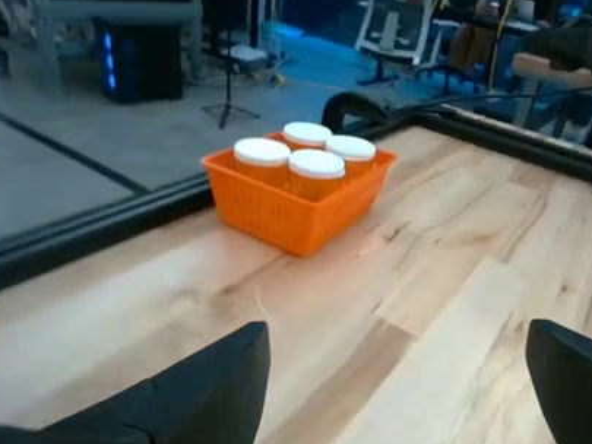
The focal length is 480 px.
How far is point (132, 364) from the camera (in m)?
0.264
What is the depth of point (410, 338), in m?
0.324
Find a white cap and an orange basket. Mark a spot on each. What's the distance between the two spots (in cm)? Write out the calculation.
White cap: at (313, 162), depth ≈ 37.7 cm
Orange basket: at (296, 224), depth ≈ 36.6 cm
Gap in the image plane ≈ 5.1 cm
Depth gap = 37.7 - 36.6 = 1.1 cm
Straight-line distance = √(gap in the image plane² + depth gap²) = √(5.1² + 1.1²) = 5.2 cm
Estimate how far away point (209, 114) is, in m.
3.047
